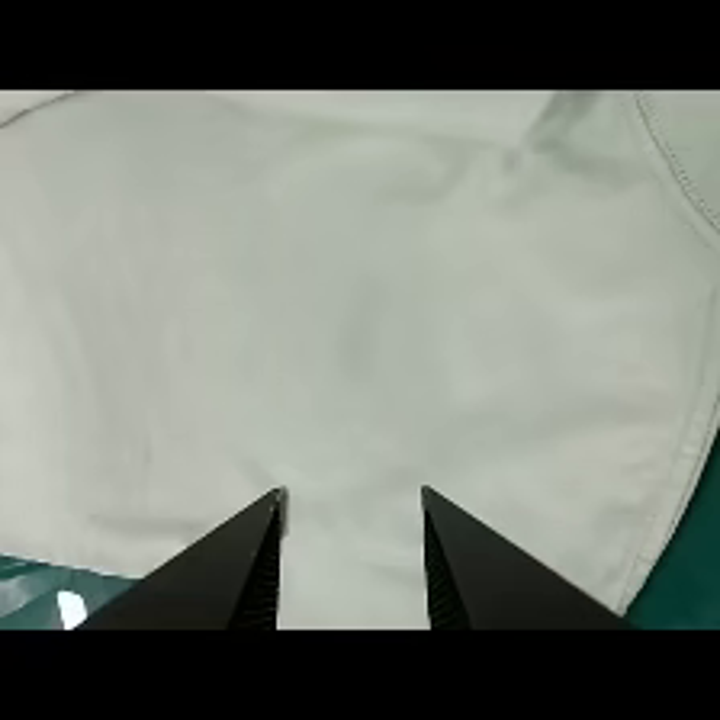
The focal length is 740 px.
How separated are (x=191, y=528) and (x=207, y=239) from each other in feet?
0.50

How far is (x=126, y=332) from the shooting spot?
1.225 ft

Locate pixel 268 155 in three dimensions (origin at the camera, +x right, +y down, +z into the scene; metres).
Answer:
(-0.018, -0.102, 0.308)

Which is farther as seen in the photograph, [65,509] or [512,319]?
[65,509]

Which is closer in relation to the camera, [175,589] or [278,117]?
[175,589]

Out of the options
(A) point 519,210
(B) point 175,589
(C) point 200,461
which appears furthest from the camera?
(C) point 200,461

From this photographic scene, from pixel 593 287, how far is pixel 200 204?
0.560 ft

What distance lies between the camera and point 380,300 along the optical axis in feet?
1.00

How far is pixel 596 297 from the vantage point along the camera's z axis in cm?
26.9

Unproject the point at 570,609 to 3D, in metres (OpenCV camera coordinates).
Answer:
(0.038, 0.031, 0.110)

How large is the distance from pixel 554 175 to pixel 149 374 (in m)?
0.21

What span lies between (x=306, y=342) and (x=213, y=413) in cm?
6.7

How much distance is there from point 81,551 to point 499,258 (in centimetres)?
29.9

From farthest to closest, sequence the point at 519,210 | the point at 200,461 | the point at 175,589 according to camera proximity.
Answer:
the point at 200,461 > the point at 519,210 > the point at 175,589

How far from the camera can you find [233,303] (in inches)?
13.31

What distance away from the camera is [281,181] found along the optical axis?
30.9 centimetres

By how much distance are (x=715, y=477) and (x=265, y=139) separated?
0.730ft

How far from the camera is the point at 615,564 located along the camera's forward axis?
0.994ft

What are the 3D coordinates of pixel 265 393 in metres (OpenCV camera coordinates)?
(-0.022, -0.003, 0.345)

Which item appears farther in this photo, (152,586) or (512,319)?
(512,319)

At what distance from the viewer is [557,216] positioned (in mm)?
267

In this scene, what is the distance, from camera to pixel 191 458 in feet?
1.24

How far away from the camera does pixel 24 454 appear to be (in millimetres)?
439
